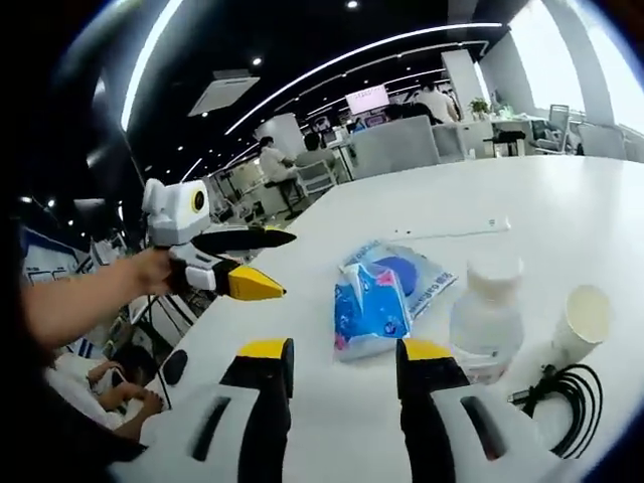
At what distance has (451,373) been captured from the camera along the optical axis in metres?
0.064

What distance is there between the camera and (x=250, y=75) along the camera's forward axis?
2195mm

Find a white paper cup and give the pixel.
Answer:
(579, 322)

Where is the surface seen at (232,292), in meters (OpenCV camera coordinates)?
(-0.083, 0.036, 0.144)

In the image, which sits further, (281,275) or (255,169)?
(255,169)

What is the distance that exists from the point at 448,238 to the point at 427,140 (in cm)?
79.7

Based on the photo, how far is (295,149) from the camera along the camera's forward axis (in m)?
5.059

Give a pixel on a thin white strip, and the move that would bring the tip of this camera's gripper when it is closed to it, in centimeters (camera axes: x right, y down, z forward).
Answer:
[453, 229], offset (23.2, -8.8, 29.2)

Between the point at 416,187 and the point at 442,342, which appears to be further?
the point at 416,187

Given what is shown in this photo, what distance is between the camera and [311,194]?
3.092m

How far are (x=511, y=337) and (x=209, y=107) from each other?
386.6 centimetres

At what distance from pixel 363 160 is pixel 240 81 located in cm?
264.7

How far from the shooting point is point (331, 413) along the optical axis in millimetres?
198

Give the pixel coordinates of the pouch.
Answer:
(408, 273)

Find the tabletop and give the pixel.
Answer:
(564,201)

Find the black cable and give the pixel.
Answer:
(567, 394)

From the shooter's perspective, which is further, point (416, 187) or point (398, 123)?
point (398, 123)

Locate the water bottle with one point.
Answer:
(485, 317)

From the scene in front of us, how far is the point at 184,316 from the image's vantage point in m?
1.249

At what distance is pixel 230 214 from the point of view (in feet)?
14.762

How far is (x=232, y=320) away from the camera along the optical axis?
0.430m

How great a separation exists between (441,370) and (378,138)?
1184mm

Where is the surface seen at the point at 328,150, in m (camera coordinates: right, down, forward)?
(-0.185, -1.326, 2.788)
